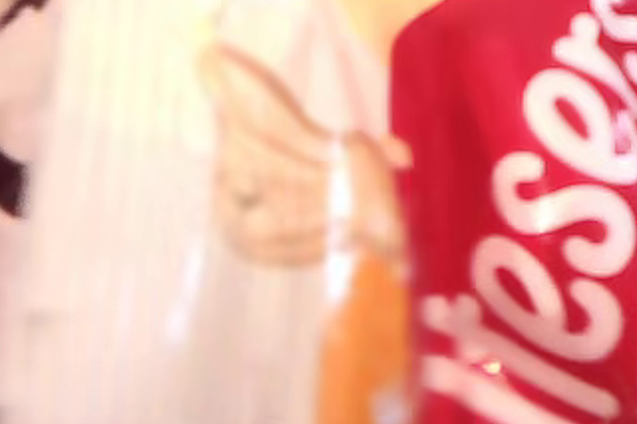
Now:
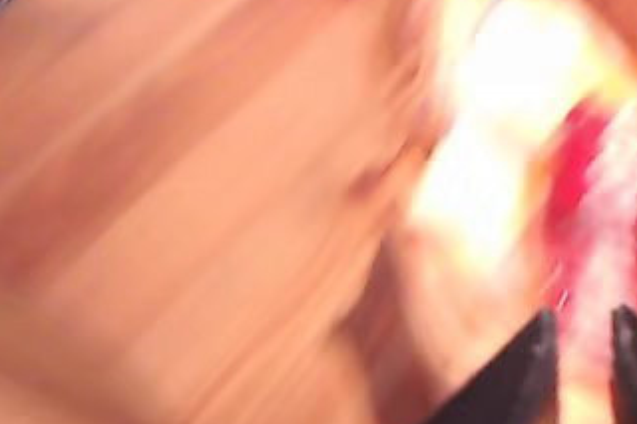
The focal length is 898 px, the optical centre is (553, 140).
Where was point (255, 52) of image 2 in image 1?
out of view
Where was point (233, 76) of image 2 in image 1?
out of view
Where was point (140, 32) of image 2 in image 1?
out of view
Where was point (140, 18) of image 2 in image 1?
out of view
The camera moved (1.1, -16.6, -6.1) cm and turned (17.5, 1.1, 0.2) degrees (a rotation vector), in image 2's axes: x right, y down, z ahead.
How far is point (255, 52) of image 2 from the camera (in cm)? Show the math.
Match in image 1: out of view, so can't triangulate
Depth by eye ≈ 42.5 cm
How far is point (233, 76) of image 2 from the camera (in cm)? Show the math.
Match in image 1: out of view, so can't triangulate
Depth by eye ≈ 41.7 cm
